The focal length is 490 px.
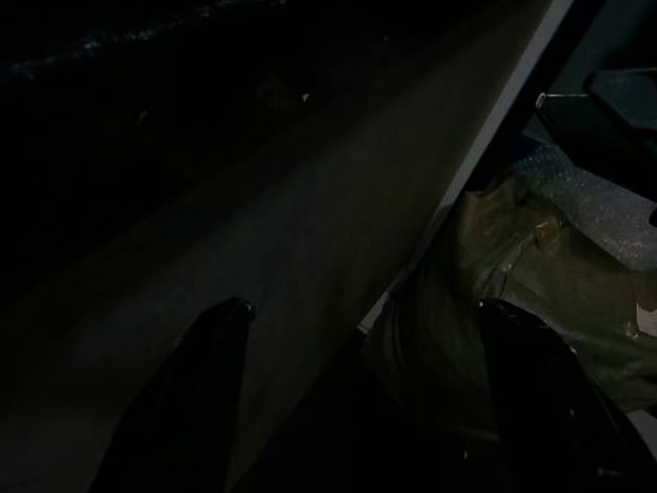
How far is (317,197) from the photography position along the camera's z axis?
28.0 centimetres

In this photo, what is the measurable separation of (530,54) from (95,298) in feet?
2.498

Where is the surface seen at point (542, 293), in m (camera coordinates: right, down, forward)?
(0.313, 0.070, 0.712)

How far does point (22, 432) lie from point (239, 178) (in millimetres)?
112

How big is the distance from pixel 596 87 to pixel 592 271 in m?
0.691

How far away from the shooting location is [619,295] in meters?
0.730

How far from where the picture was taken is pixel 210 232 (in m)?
0.191

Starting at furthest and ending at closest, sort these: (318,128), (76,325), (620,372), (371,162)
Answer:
1. (620,372)
2. (371,162)
3. (318,128)
4. (76,325)

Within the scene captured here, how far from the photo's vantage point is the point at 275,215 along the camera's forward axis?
24.1 cm

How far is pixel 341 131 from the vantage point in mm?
254

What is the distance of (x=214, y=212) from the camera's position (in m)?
0.183

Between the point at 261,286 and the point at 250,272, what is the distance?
0.102 ft

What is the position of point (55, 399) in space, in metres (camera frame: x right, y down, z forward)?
(-0.091, 0.051, 0.161)

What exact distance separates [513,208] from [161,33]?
2.501 feet

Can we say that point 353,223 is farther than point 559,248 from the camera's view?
No

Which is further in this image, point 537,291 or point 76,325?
point 537,291

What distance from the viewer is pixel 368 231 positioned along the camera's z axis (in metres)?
0.468

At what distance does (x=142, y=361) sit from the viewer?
0.202m

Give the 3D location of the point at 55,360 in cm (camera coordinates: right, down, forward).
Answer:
(-8.3, 3.5, 14.7)

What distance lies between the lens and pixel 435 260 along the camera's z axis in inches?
32.40

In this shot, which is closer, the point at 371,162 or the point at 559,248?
the point at 371,162

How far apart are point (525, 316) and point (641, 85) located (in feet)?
0.289

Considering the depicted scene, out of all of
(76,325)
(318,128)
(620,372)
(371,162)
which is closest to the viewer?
(76,325)
